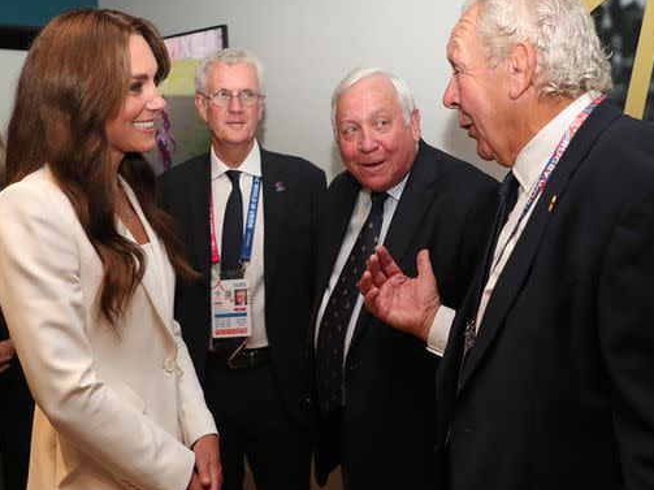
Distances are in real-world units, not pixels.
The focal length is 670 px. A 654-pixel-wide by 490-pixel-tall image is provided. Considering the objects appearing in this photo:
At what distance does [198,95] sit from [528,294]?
204 cm

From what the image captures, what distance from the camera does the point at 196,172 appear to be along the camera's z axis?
8.61 ft

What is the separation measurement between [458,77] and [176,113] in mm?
2697

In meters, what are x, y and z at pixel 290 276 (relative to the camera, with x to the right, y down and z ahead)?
(-0.14, 0.12, 2.49)

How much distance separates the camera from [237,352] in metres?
2.42

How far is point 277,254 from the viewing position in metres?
2.48

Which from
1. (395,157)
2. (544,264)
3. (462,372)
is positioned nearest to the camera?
(544,264)

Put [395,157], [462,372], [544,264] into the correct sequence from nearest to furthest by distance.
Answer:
[544,264] < [462,372] < [395,157]

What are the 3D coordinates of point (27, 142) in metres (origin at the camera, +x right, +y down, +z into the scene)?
(-0.61, -0.21, 1.37)

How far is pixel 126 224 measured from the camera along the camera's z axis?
5.06 ft

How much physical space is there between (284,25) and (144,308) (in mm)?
2146

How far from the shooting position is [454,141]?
2.55 m

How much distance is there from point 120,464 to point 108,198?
1.74ft

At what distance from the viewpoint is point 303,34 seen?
3.11m

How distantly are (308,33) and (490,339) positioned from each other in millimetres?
2301

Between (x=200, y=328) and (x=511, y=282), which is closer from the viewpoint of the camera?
(x=511, y=282)

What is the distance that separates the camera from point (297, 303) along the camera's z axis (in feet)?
8.18

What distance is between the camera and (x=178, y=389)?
5.38ft

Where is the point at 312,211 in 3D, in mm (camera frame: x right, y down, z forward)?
(-55, -131, 2589)

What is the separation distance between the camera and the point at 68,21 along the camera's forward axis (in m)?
1.37

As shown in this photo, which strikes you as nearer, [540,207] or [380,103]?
[540,207]

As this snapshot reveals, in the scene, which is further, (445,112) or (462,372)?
(445,112)

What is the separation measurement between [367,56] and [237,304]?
1.19m
